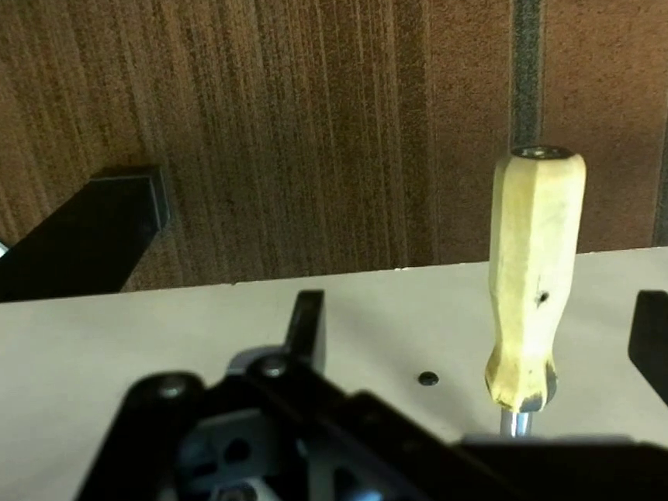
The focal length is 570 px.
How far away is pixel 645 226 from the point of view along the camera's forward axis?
3.938ft

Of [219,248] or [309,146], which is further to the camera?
[219,248]

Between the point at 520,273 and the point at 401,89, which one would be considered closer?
the point at 520,273

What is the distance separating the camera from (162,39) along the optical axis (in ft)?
3.281

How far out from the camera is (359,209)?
114.5 centimetres

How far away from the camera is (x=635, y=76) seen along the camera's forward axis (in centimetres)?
107.2

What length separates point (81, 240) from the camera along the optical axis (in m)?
0.772

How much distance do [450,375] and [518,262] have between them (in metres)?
0.166

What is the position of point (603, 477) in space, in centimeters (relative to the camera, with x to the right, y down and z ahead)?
(4.2, 3.5, 8.5)

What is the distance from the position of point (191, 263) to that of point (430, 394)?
2.875 ft

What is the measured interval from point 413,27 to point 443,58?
7.9 centimetres

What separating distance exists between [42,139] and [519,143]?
0.893 metres

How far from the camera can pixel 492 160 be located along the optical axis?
1.121 meters

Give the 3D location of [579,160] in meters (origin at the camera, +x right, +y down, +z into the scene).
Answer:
(0.100, -0.036, 0.225)

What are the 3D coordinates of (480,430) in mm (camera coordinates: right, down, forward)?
(87, 107, 335)

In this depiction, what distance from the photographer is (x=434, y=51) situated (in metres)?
1.033

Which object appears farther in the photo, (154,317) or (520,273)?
(154,317)

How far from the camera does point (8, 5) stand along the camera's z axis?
3.183 feet

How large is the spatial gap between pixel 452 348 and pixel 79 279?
48.8 cm

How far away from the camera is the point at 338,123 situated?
1.074 m

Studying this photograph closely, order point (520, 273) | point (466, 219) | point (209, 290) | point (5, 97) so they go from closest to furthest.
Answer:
point (520, 273) → point (209, 290) → point (5, 97) → point (466, 219)

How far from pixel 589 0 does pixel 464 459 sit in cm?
114.8

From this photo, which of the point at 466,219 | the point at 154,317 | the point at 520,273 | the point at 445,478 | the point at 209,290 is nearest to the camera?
the point at 445,478
